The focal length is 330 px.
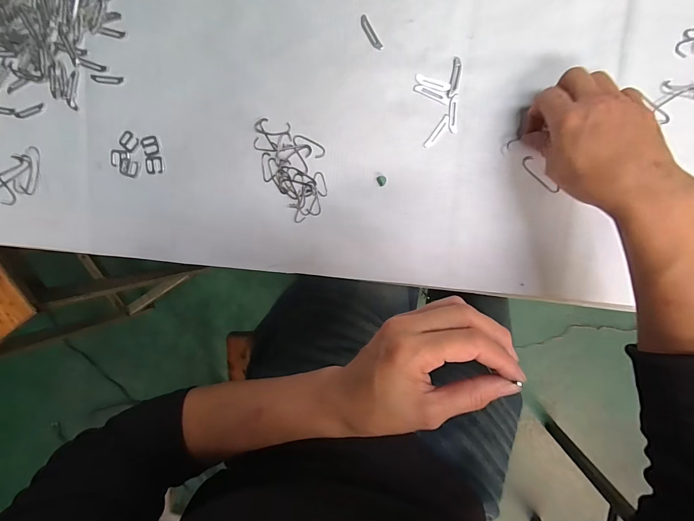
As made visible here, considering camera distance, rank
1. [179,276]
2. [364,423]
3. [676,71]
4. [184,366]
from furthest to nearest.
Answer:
[184,366]
[179,276]
[676,71]
[364,423]

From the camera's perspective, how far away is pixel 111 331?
1.134 metres

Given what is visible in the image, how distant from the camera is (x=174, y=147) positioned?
333 millimetres

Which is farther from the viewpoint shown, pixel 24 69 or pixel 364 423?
pixel 24 69

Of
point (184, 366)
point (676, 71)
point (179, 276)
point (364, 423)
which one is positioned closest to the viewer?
point (364, 423)

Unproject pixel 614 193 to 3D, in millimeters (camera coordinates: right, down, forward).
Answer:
(179, -45, 223)

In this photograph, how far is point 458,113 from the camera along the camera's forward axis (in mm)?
314

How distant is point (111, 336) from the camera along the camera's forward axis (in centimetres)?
115.3

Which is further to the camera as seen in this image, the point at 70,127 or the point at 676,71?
the point at 70,127

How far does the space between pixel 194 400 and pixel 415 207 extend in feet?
0.838

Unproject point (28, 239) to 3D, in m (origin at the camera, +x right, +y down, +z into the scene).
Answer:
(-0.329, -0.021, 0.346)

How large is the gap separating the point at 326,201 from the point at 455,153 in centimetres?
13.2

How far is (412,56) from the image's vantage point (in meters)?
0.308

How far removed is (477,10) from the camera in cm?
30.2

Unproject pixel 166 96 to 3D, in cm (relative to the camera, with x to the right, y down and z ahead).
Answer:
(-17.6, -16.0, 32.5)

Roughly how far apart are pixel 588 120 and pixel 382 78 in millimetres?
172

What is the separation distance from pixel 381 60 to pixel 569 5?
17.3cm

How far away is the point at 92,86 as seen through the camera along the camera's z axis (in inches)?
12.91

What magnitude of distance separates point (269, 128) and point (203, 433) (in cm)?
26.8

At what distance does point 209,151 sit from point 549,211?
0.332 m

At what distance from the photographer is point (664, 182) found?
0.697ft

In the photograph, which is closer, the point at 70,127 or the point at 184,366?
the point at 70,127

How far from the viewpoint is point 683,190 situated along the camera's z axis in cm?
21.0
